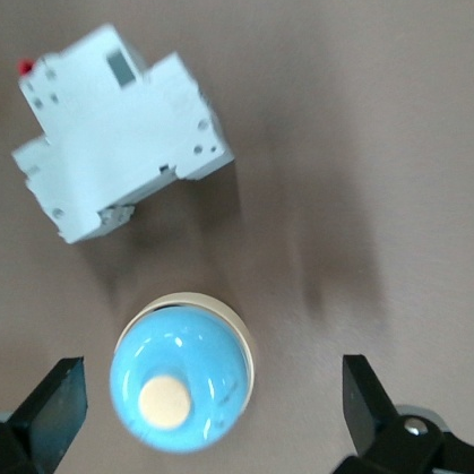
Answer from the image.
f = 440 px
| the blue bell lateral side | left |
